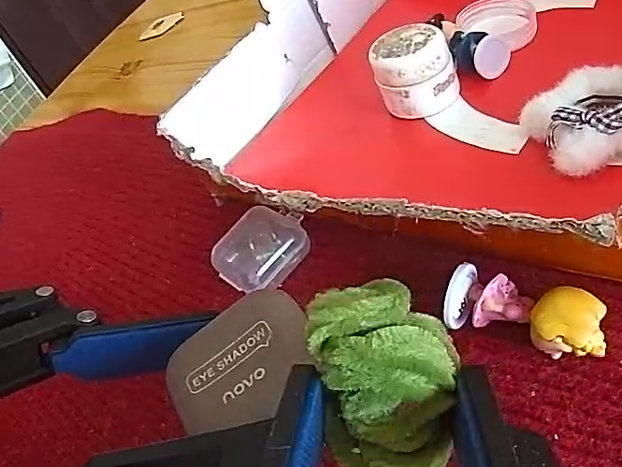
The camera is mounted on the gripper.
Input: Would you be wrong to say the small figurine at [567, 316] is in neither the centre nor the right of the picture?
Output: yes
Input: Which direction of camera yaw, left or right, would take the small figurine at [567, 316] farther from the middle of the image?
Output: left
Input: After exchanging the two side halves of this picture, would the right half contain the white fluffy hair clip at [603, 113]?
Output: no
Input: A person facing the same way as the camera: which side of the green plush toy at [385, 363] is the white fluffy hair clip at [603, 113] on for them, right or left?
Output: right
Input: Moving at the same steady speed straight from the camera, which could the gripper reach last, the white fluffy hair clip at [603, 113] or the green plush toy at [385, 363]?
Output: the white fluffy hair clip
